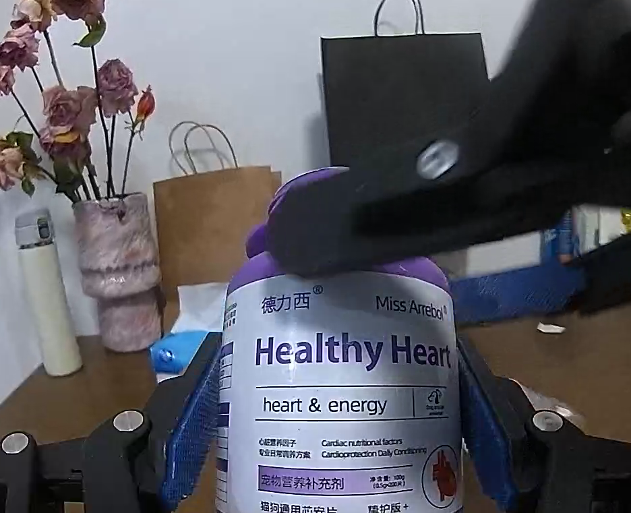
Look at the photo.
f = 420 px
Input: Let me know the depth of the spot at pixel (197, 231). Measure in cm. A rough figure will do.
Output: 61 cm
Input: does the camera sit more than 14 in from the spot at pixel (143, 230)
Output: yes
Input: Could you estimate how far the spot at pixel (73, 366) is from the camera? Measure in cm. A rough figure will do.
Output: 52 cm
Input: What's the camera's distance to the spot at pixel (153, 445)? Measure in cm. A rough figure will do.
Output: 7 cm
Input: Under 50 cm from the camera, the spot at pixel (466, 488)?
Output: yes
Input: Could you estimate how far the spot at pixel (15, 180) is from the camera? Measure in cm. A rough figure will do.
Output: 46 cm
